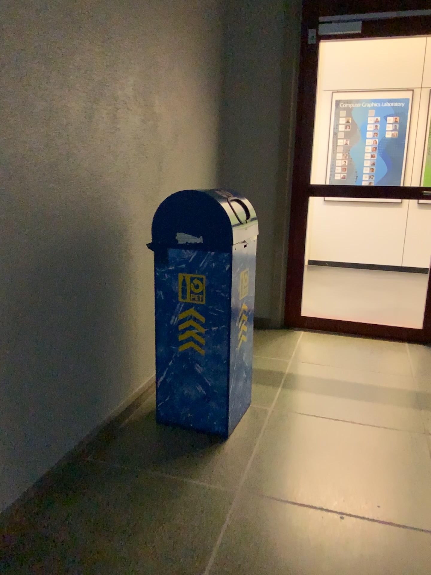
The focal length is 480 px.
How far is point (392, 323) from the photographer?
12.0ft

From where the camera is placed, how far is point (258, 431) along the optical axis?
2.20 m

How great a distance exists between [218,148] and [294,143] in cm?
56

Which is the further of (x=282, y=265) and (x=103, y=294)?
(x=282, y=265)

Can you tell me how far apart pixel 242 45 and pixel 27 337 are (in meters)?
2.66

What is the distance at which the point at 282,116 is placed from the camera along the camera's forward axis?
11.1ft

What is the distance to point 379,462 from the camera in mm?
1974

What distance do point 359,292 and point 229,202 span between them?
9.60 feet

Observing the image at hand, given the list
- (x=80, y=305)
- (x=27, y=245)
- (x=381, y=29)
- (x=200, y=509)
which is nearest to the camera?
(x=27, y=245)

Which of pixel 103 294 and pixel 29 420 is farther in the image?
pixel 103 294

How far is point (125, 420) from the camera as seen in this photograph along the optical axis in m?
2.25

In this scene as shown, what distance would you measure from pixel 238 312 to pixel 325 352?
120 centimetres

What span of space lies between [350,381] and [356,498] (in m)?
1.04

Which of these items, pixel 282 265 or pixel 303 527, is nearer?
pixel 303 527

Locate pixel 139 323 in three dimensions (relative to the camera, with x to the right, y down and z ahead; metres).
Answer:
(-0.37, 0.21, 2.36)

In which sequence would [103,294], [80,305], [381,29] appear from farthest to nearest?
[381,29] → [103,294] → [80,305]

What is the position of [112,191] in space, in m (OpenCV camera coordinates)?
(-0.44, -0.39, 2.07)

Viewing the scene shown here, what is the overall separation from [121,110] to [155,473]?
152 centimetres

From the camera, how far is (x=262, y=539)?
5.08ft

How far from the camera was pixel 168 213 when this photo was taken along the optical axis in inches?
79.1

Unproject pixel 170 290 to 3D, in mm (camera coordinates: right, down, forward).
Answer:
(-193, 38, 2088)

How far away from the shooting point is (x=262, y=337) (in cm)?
349

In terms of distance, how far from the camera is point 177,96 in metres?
2.64
